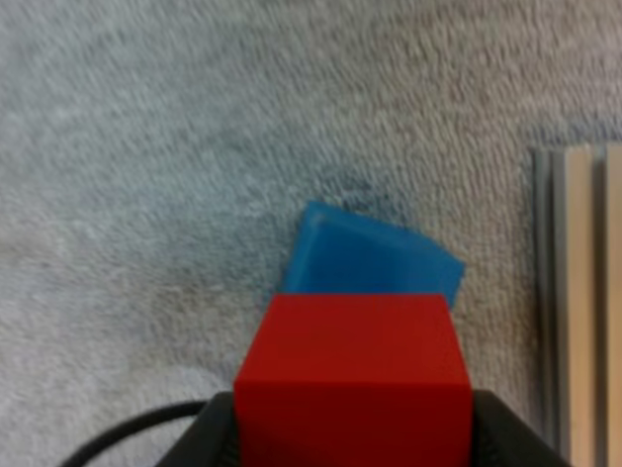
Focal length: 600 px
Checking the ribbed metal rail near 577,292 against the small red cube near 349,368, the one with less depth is the small red cube.
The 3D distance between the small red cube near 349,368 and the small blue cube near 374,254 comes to 61 millimeters.
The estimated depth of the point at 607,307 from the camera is 169 millimeters.
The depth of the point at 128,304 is 177 millimeters.
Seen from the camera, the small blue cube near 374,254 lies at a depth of 152 millimeters.
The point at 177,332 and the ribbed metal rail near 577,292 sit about 115 millimeters from each other.
